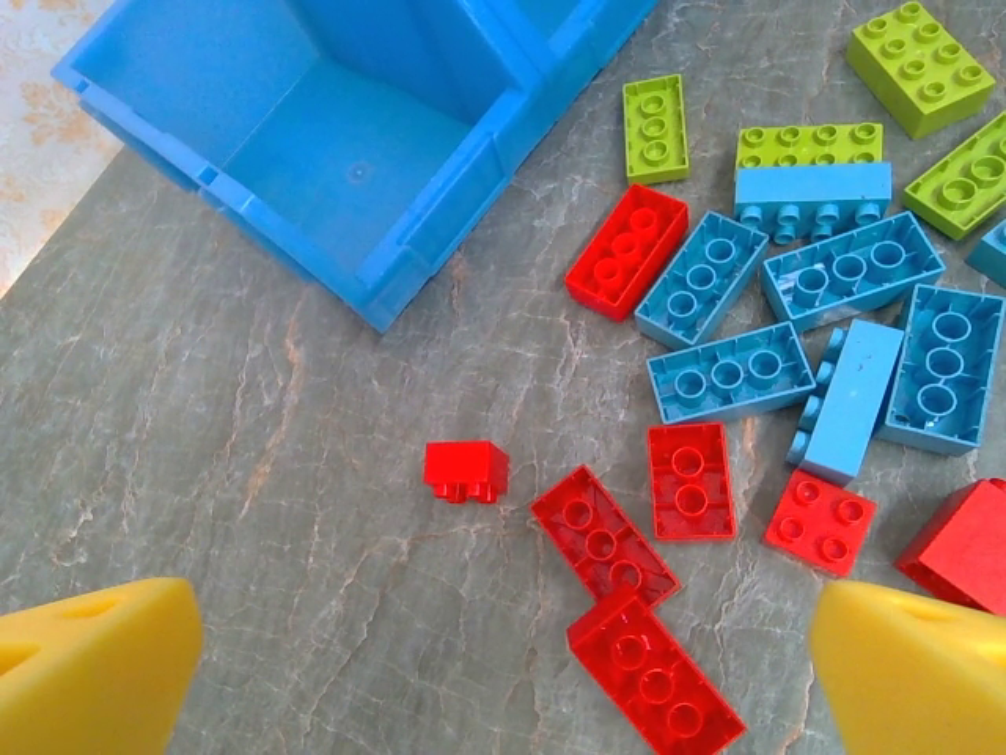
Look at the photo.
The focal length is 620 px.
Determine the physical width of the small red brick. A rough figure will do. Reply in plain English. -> 3cm, roughly.
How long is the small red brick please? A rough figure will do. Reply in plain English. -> It's about 4cm long.
